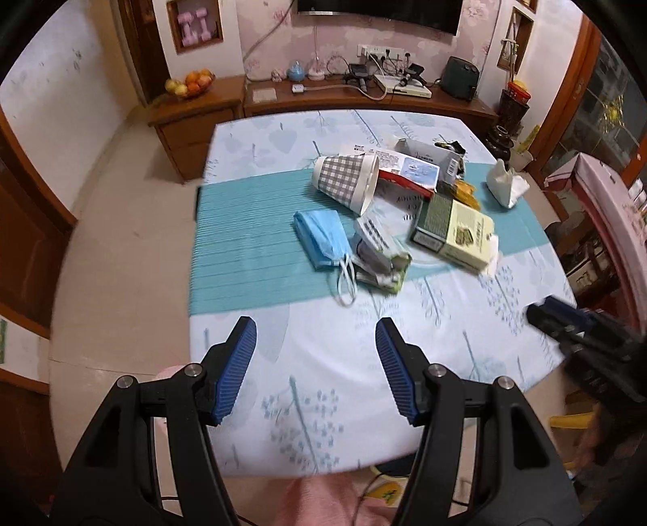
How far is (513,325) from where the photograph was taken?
0.26m

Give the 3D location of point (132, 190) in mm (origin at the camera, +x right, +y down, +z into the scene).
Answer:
(-1334, -470, 1368)

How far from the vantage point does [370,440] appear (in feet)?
0.68

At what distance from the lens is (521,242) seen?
0.33 m

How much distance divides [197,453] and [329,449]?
22.6 cm

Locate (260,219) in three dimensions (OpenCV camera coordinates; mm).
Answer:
(-86, -52, 352)

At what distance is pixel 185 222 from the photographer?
1.22 metres

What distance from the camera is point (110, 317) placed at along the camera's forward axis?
91.6 cm

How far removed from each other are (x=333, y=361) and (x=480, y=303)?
21.1cm

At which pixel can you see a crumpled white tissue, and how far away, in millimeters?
[505,186], 339 millimeters

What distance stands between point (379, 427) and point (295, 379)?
0.11 m

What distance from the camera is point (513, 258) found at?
0.32 meters

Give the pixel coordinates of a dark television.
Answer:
[380, 14]

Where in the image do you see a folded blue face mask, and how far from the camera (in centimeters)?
[321, 239], 31.2 centimeters

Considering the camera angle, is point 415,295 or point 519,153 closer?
point 415,295

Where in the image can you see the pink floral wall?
(344, 41)

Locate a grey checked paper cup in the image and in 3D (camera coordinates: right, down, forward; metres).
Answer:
[347,182], at (0.039, -0.102, 0.335)

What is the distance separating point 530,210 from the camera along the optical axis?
0.38 metres

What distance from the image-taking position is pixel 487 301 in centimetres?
28.3

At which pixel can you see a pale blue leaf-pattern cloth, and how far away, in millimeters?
[332, 364], 252 millimeters

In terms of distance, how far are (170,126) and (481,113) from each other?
206.7 centimetres

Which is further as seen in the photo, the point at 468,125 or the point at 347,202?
the point at 468,125

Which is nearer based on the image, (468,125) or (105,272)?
(105,272)
